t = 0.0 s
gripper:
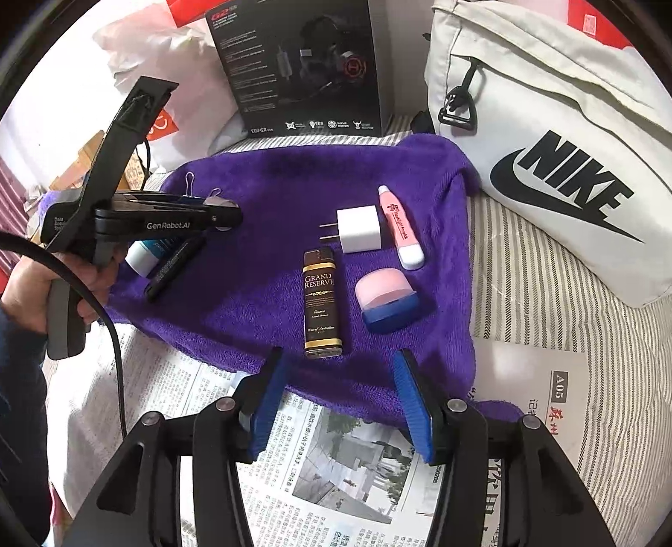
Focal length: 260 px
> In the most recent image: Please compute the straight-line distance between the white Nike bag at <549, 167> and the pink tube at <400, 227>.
around 5.2 inches
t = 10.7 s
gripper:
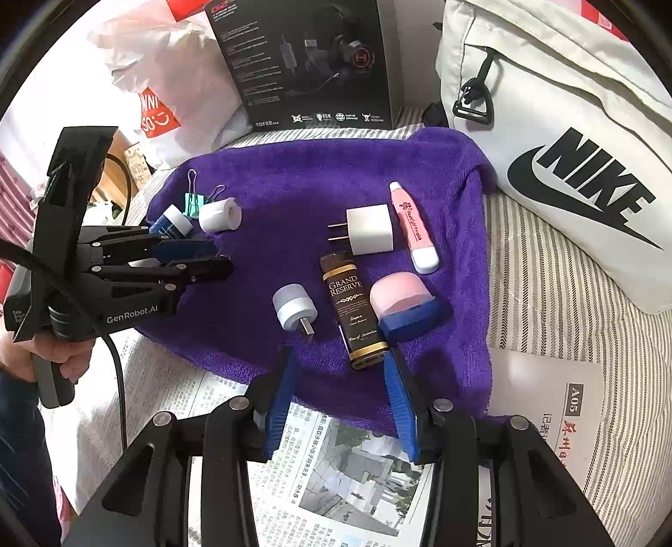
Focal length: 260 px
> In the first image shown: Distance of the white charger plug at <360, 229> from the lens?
around 7.0 inches
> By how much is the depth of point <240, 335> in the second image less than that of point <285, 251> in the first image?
1.5 inches
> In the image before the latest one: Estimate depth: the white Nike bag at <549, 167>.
around 5.3 inches
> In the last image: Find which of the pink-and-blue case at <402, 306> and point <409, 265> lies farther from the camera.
point <409, 265>
